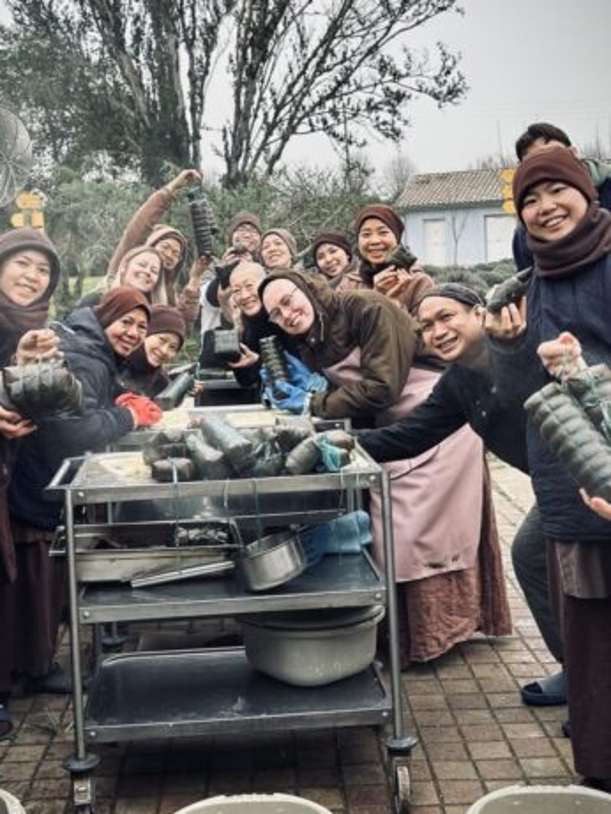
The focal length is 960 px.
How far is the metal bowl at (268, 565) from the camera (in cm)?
310.0
